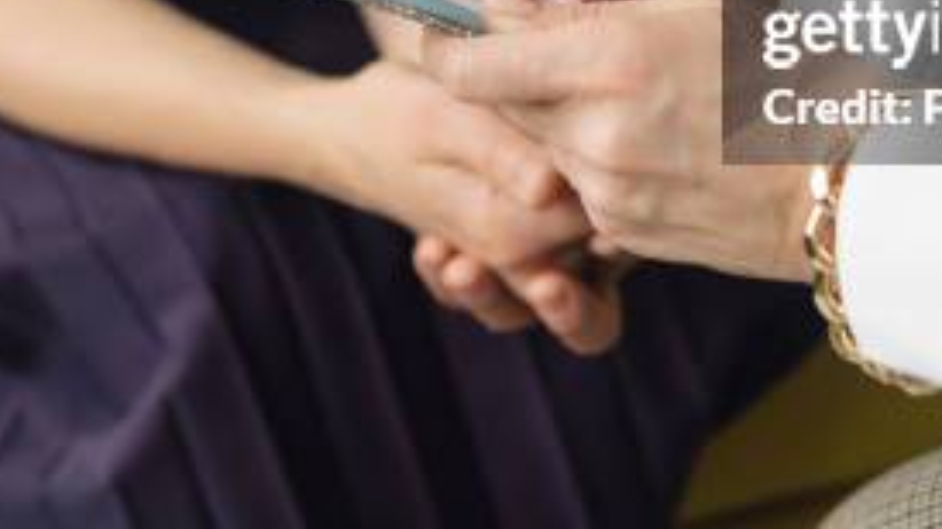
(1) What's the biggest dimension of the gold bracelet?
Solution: 0.07 m
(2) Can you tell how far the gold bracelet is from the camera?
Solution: 1.22 m
